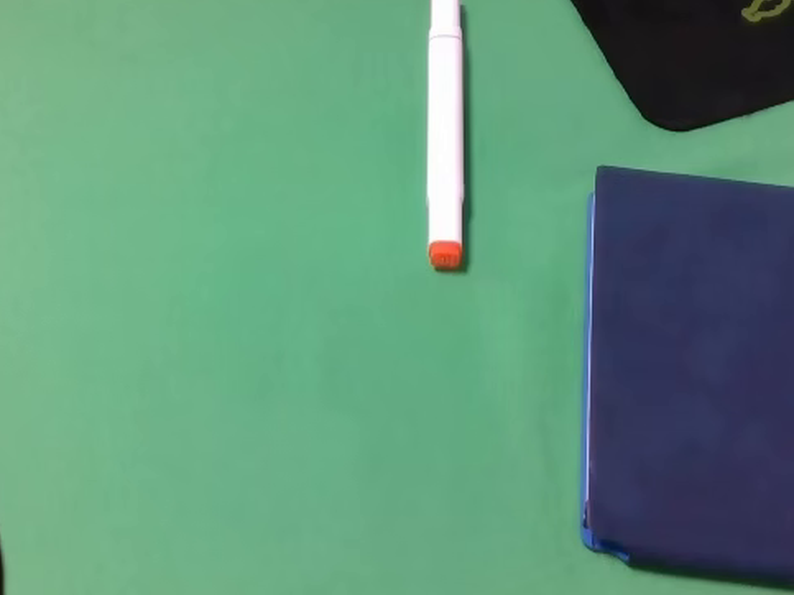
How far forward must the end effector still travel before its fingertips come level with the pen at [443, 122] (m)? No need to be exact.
0.32 m more.
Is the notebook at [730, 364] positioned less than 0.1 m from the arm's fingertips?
No
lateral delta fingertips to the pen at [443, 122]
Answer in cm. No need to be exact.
3 cm right to line up with the pen at [443, 122].
